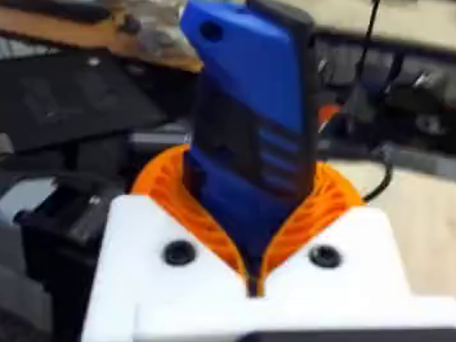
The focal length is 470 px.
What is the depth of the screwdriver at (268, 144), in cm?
16.2
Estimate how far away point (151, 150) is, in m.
0.299
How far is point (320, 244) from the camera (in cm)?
14.0
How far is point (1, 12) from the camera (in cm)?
160.4
